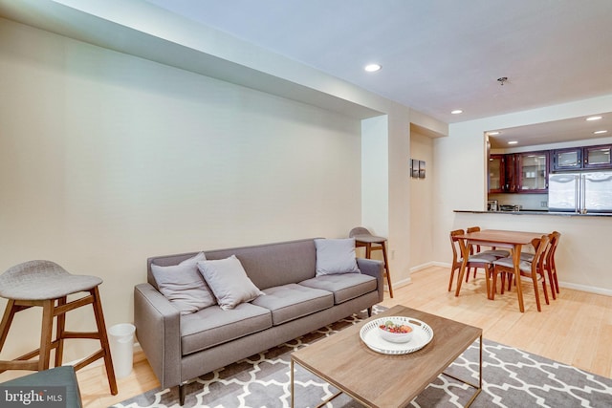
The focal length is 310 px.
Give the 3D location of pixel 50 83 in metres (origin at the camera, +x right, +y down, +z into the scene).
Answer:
(-1.81, -0.85, 2.16)

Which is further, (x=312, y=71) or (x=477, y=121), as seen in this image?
(x=477, y=121)

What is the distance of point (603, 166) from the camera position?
5.61 metres

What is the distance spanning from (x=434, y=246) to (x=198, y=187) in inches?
183

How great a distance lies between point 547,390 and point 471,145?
4213 mm

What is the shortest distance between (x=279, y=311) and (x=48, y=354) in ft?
4.58

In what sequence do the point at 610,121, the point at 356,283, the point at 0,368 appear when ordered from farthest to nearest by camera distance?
the point at 610,121, the point at 356,283, the point at 0,368

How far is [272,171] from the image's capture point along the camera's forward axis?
3428 mm

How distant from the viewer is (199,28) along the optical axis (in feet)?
7.97

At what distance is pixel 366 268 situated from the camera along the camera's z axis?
11.0ft

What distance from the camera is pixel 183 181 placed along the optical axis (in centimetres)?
276

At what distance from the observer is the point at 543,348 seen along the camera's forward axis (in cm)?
265

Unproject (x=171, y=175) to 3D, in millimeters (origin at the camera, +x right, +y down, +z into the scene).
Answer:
(-1189, -254, 2705)

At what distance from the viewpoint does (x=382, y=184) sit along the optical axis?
170 inches

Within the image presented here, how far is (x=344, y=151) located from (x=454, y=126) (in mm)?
2580

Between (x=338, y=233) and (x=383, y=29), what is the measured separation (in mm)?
2522

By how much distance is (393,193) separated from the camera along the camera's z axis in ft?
14.3

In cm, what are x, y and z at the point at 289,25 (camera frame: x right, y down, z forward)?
(-14, -145, 248)

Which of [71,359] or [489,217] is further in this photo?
[489,217]

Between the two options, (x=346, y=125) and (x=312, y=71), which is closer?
(x=312, y=71)

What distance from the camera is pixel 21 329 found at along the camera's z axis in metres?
2.06

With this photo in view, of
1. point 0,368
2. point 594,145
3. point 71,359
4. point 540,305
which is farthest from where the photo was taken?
point 594,145

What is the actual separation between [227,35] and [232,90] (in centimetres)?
59
